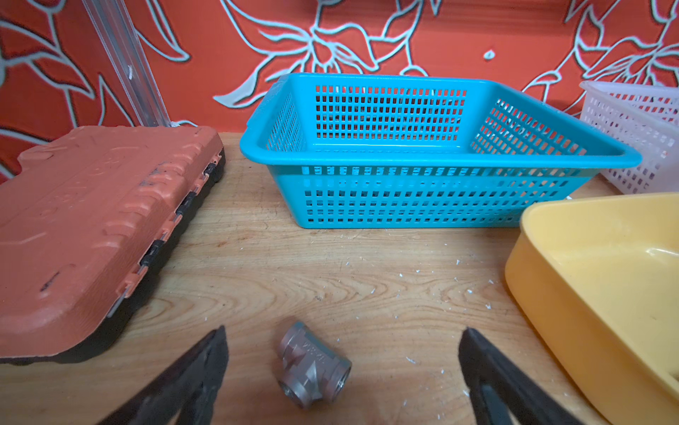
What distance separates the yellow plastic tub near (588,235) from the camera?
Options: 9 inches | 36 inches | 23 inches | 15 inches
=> 9 inches
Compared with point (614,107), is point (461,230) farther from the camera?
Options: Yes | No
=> No
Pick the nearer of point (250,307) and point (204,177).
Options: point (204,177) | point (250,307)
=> point (250,307)
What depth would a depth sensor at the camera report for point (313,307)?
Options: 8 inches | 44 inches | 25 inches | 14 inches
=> 8 inches
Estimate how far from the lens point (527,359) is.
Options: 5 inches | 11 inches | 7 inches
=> 7 inches
